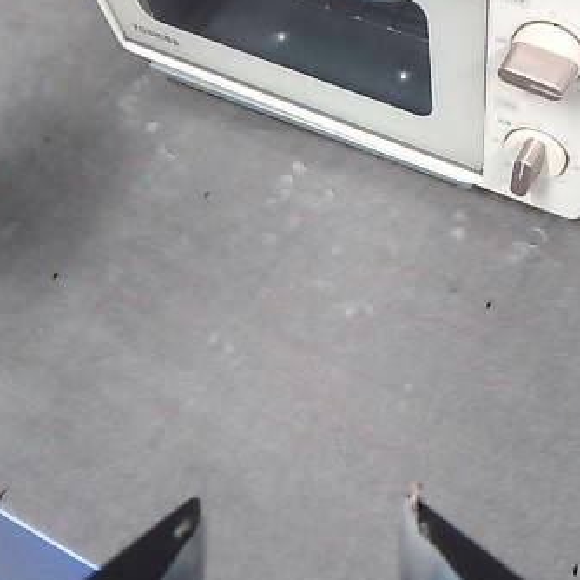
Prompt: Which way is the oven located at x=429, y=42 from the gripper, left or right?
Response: In the photo, the oven located at x=429, y=42 is found to the right of the gripper.

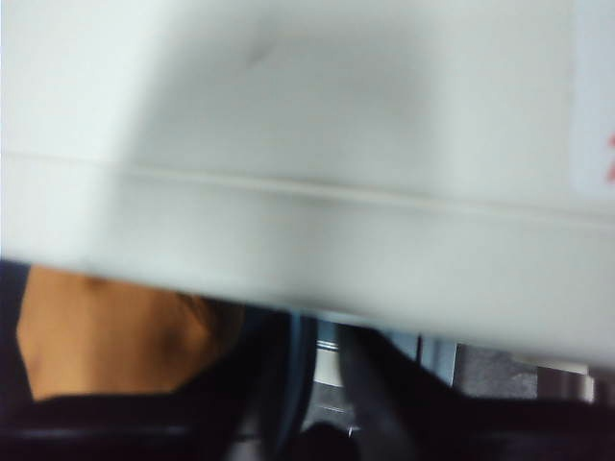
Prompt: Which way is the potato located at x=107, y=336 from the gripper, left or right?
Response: In the photo, the potato located at x=107, y=336 is found to the left of the gripper.

